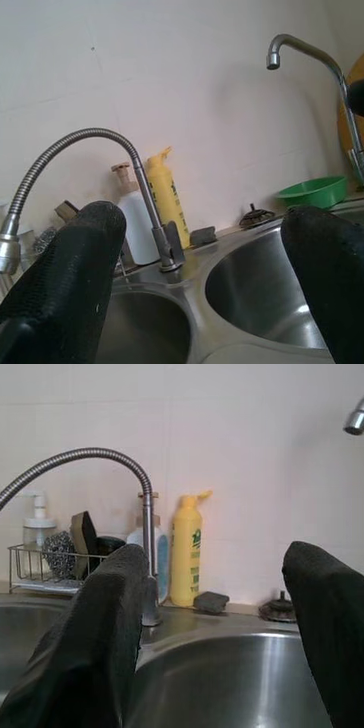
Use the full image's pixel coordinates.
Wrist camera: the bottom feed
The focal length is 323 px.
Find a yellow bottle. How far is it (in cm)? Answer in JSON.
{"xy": [186, 548], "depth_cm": 54.3}
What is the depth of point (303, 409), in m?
0.546
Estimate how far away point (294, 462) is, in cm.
55.1
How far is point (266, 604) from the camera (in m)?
0.566
